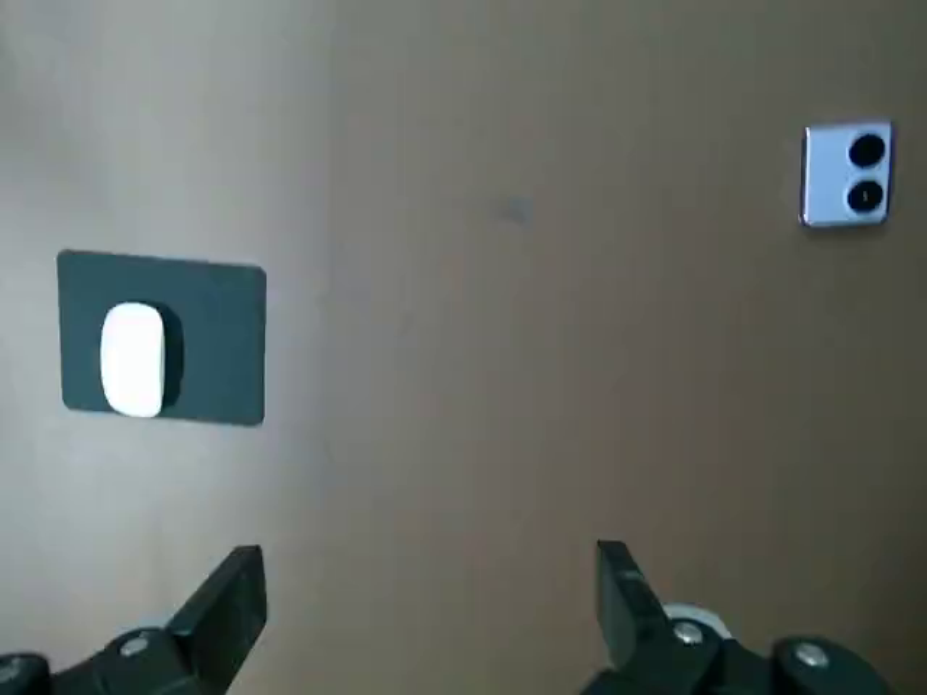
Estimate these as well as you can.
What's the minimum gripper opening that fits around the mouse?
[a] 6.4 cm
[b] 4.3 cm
[a] 6.4 cm
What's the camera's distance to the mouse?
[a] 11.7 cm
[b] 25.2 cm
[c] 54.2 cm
[c] 54.2 cm
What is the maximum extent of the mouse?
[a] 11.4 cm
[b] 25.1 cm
[a] 11.4 cm
